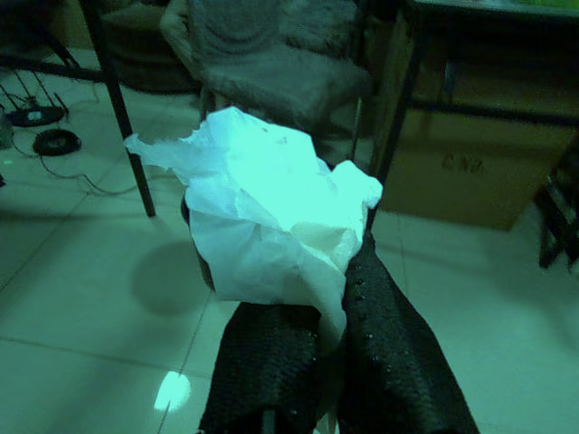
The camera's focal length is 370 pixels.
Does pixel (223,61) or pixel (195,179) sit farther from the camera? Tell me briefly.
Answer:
Given pixel (223,61) and pixel (195,179), the farther one from the lens is pixel (223,61).
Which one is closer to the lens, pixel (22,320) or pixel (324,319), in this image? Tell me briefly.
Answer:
Of the two, pixel (22,320) and pixel (324,319), the one nearest the camera is pixel (324,319).
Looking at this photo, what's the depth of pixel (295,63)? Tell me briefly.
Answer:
In this image, the depth of pixel (295,63) is roughly 46.6 inches.
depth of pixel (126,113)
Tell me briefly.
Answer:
The distance from the camera to pixel (126,113) is 39.0 inches.
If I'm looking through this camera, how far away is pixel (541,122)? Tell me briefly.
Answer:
Measured from the camera, pixel (541,122) is 34.8 inches away.
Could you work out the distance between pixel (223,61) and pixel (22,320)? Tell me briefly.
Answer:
distance from pixel (223,61) to pixel (22,320) is roughly 36.0 inches
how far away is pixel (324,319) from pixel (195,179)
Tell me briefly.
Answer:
Pixel (324,319) lies at a distance from pixel (195,179) of about 1.4 inches.
